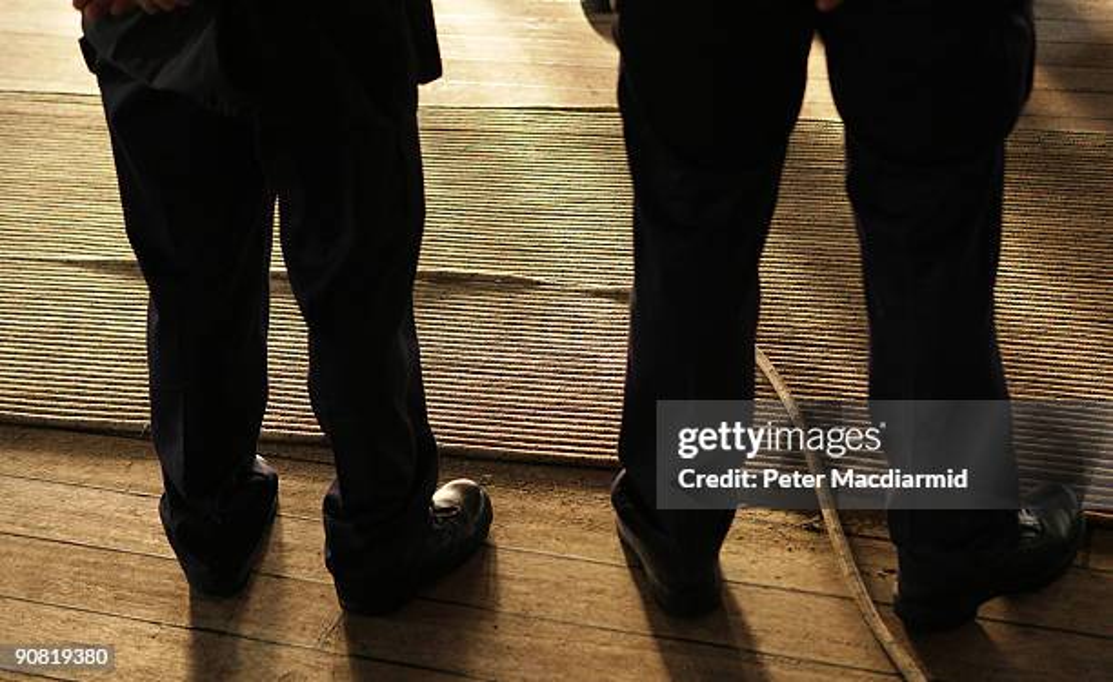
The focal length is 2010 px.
Give me the range from the camera to the shoe heel near (933,615). 251 cm.
